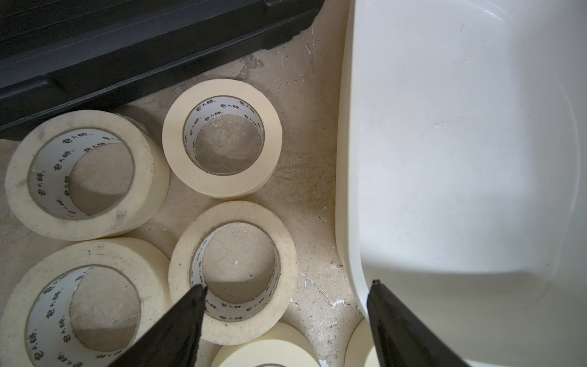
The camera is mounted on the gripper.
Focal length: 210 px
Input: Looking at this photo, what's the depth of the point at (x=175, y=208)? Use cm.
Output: 22.0 centimetres
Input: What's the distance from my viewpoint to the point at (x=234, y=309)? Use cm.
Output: 20.0 centimetres
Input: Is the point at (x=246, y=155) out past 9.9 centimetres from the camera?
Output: Yes
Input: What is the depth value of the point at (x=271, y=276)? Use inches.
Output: 8.8 inches
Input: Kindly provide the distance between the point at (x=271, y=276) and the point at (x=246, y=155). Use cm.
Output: 13.1 centimetres
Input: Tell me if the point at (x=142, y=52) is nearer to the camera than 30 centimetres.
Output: Yes
